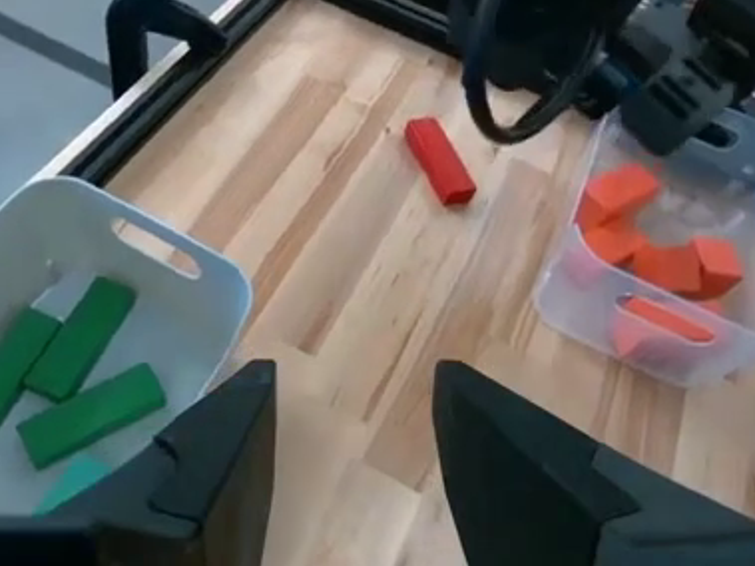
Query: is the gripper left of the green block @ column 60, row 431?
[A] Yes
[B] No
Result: [B] No
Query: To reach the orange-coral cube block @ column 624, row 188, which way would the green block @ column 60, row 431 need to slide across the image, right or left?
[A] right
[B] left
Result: [A] right
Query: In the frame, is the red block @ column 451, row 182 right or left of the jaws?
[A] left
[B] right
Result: [B] right
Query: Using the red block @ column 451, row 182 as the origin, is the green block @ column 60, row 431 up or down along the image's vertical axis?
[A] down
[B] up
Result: [A] down
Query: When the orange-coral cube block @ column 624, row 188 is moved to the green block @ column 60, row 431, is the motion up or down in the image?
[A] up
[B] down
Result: [B] down
